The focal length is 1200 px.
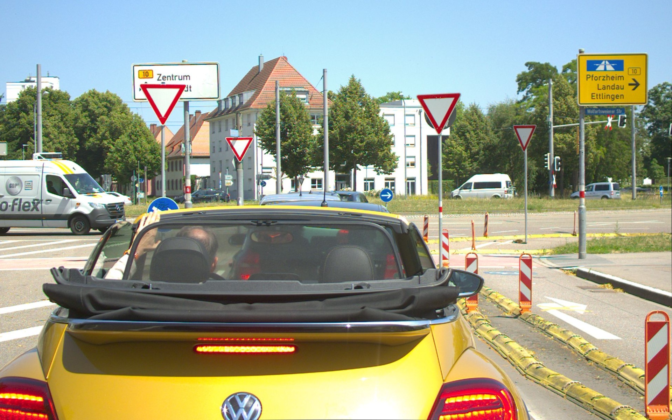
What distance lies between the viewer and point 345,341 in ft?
11.3

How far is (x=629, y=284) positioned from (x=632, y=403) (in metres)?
10.5

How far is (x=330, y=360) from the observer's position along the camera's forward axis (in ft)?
11.4

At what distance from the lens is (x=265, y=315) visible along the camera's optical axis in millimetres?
3764

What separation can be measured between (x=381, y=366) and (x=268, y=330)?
0.37 metres

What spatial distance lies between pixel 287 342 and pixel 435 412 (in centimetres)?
47

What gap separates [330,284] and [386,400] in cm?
125

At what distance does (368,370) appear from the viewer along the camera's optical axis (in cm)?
348

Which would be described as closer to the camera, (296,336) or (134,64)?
(296,336)

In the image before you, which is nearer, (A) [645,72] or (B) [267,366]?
(B) [267,366]

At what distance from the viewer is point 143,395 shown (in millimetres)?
3405

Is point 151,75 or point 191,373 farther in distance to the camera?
point 151,75

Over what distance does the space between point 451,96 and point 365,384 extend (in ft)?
60.0

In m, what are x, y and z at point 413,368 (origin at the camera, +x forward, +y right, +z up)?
(3.57, 0.24, -0.48)

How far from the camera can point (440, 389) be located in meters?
3.51

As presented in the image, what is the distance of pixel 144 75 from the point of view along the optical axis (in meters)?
25.4

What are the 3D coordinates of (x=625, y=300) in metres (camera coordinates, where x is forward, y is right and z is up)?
(17.00, 4.13, -1.34)

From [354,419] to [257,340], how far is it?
1.32 ft

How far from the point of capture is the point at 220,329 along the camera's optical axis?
11.9ft

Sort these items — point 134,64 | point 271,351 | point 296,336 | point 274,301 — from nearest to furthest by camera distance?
point 271,351
point 296,336
point 274,301
point 134,64

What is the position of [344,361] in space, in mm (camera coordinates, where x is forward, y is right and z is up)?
(3494, 32, -450)

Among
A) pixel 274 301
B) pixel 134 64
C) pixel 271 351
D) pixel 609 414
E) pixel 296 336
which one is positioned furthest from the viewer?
pixel 134 64

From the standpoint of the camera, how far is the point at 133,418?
3.35m
